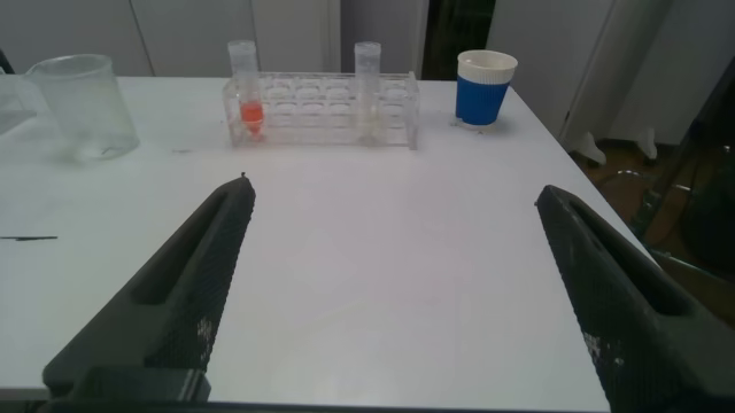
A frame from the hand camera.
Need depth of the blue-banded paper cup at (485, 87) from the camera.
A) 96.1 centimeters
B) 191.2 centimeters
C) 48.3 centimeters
C
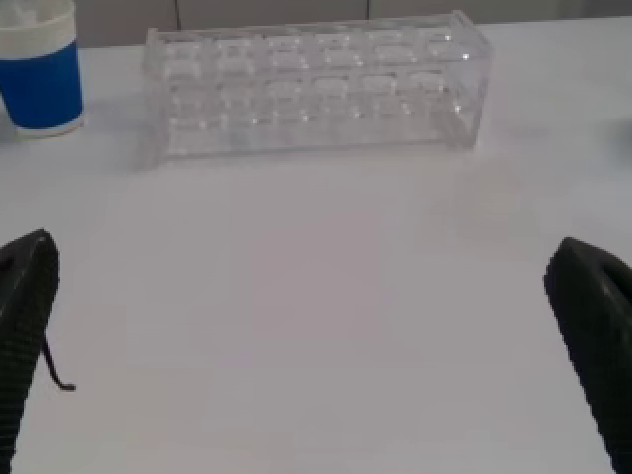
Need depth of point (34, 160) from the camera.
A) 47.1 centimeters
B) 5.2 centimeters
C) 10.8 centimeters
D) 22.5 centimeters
A
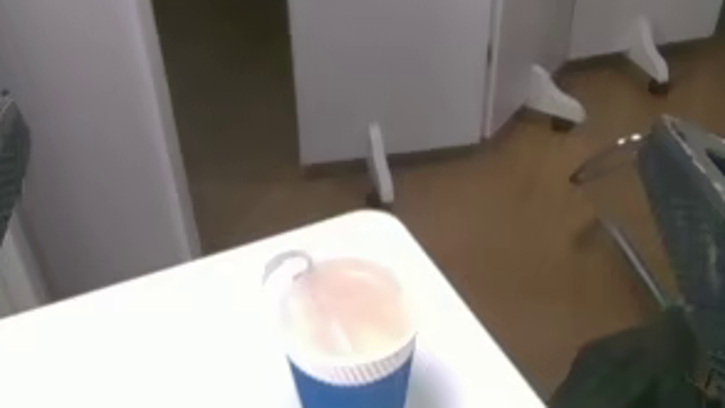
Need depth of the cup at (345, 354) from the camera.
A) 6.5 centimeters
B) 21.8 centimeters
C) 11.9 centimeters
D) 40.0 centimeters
D
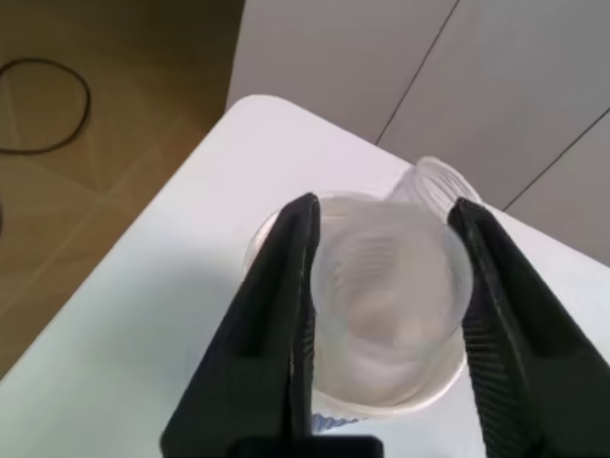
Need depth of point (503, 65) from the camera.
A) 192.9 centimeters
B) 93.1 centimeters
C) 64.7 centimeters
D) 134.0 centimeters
B
